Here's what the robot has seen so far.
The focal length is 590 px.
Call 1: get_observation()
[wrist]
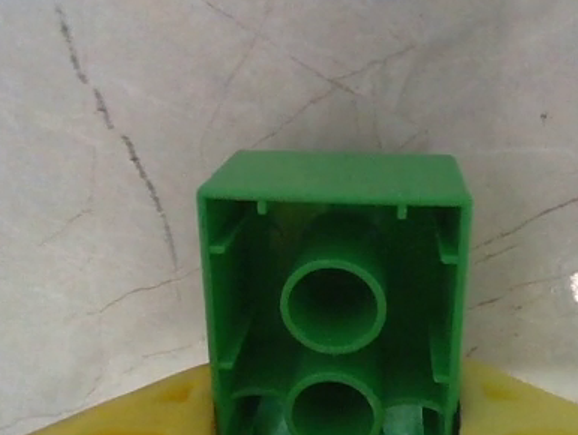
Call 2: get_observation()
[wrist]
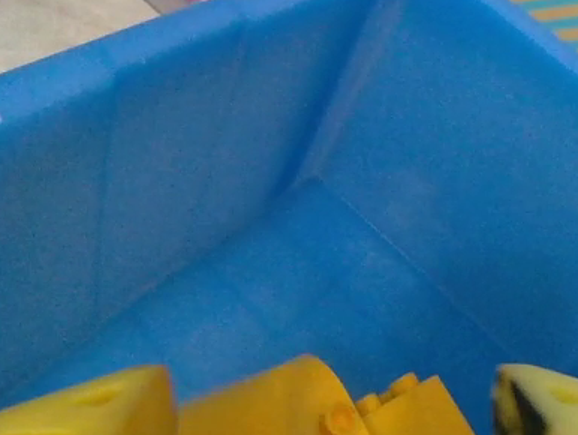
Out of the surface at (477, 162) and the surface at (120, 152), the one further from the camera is the surface at (477, 162).
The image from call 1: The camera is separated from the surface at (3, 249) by 11.1 cm.
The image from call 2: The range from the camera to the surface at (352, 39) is 18.6 cm.
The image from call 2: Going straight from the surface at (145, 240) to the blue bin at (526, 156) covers 12.1 cm.
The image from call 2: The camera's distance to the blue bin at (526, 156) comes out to 18.3 cm.
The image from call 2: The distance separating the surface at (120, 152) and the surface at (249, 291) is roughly 9.9 cm.
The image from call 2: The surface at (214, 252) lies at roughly 22.2 cm from the camera.
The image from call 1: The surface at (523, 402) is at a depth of 7.6 cm.
